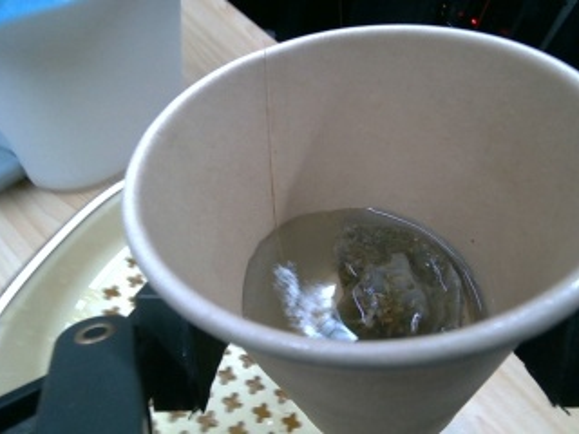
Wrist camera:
For this photo, is the spot at pixel [505, 58] or the spot at pixel [114, 75] closer to the camera? The spot at pixel [505, 58]
closer one? the spot at pixel [138, 100] / the spot at pixel [277, 150] The spot at pixel [277, 150]
Can you tell how far the spot at pixel [545, 44] is from the camera? 173.8 centimetres
How far off is the spot at pixel [362, 360] from whoever took this picture? 4.2 centimetres
What's the range from the camera to the spot at pixel [503, 286]? 9.3 centimetres
Give an estimate of the distance between the spot at pixel [503, 286] and the spot at pixel [362, 360]. 6.8 centimetres
